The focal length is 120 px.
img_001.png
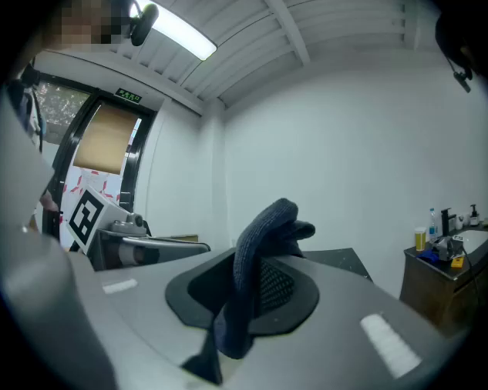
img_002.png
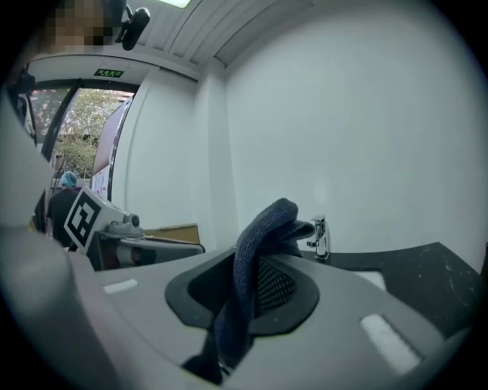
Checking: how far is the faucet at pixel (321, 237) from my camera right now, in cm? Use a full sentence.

The estimated depth of the faucet at pixel (321, 237) from the camera is 36.9 centimetres.

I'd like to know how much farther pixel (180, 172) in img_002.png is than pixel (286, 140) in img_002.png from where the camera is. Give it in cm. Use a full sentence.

Relative to the camera, pixel (180, 172) in img_002.png is deeper than pixel (286, 140) in img_002.png by 31.9 centimetres.

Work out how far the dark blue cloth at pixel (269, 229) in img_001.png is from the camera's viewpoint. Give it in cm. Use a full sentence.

Measured from the camera, the dark blue cloth at pixel (269, 229) in img_001.png is 9.6 centimetres away.

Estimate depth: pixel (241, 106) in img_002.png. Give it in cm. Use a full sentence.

Pixel (241, 106) in img_002.png is at a depth of 79.9 centimetres.

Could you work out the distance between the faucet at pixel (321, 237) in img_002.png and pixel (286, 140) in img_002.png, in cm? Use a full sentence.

The segment joining the faucet at pixel (321, 237) in img_002.png and pixel (286, 140) in img_002.png has a length of 48.0 centimetres.

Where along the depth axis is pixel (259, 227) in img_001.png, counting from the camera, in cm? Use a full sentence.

The z-distance from the camera to pixel (259, 227) in img_001.png is 9.5 centimetres.

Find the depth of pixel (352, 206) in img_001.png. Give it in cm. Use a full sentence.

The photo places pixel (352, 206) in img_001.png at a depth of 58.2 centimetres.

